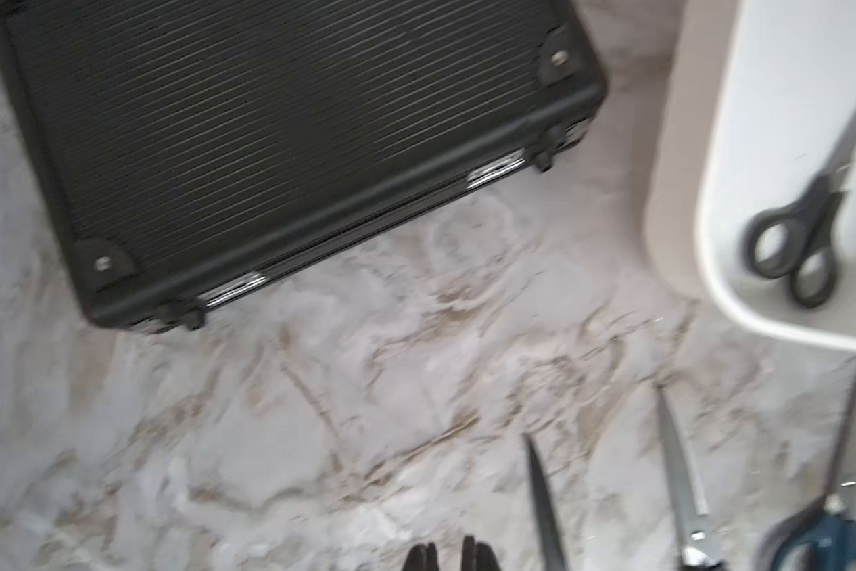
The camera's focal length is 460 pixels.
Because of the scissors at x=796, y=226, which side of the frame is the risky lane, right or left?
right
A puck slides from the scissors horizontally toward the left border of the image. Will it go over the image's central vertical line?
yes
